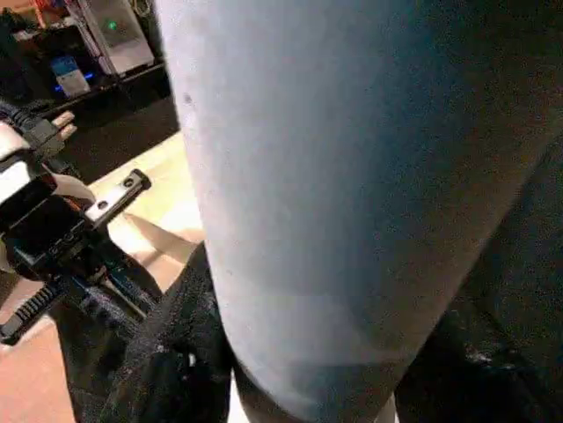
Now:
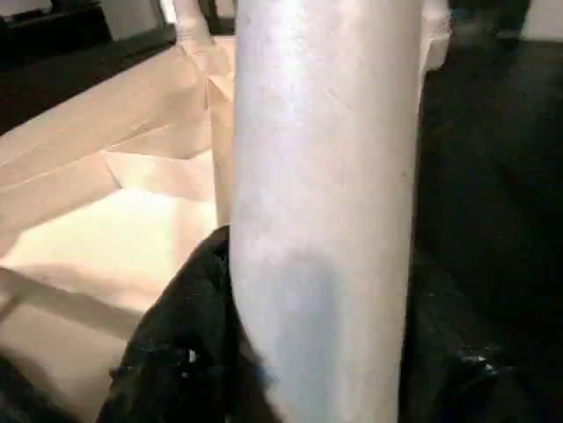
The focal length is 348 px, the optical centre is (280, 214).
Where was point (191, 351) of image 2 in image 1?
on the gripper
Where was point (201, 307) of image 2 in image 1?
on the gripper
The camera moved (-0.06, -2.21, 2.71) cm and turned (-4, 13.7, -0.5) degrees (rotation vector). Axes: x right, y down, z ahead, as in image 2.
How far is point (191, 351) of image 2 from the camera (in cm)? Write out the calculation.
In image 1: it moves with the camera, so can't triangulate
Depth ~ 6.5 cm
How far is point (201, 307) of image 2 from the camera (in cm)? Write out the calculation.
In image 1: it moves with the camera, so can't triangulate
Depth ~ 7.2 cm
